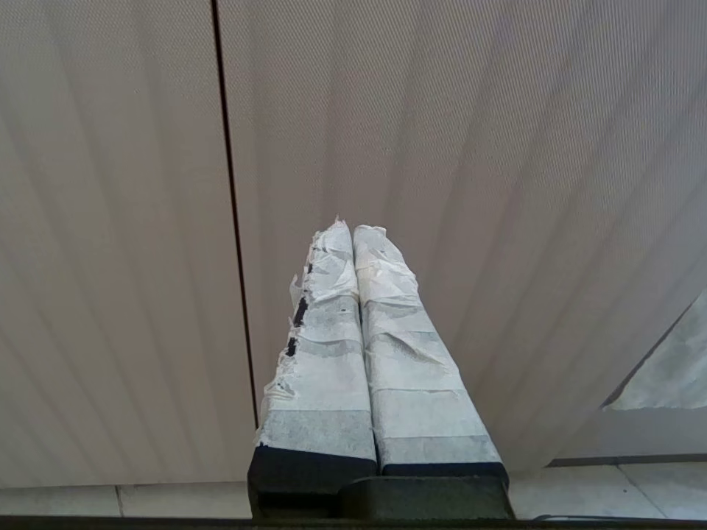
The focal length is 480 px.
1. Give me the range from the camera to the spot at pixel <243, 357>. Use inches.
About 16.6 inches.
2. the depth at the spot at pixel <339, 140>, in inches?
Depth: 11.3 inches.
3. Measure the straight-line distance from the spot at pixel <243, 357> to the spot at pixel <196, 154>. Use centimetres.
Straight line: 20.7 centimetres.
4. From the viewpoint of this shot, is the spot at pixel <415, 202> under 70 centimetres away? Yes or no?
Yes.
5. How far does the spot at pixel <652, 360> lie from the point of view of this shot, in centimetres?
The spot at pixel <652, 360> sits about 55.0 centimetres away.
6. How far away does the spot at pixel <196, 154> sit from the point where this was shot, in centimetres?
I'd say 27.8 centimetres.
